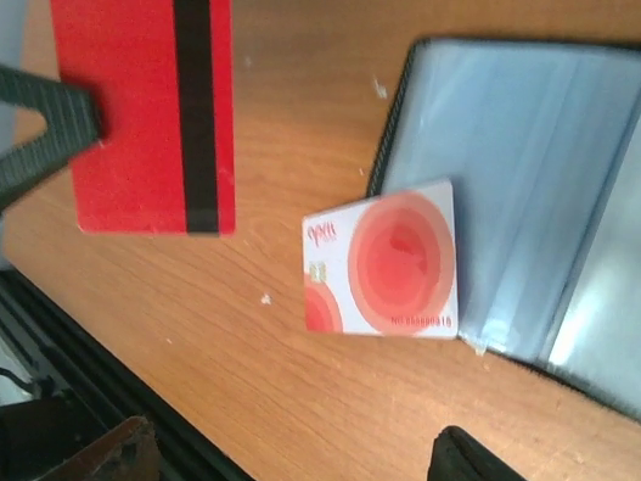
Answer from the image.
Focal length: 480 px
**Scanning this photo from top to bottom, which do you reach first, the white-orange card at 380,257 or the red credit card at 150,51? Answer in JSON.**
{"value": "the red credit card"}

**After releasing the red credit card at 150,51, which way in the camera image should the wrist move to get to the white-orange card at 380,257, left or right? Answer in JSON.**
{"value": "right"}

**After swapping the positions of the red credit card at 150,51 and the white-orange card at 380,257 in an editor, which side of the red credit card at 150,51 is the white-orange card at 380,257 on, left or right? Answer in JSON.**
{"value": "left"}

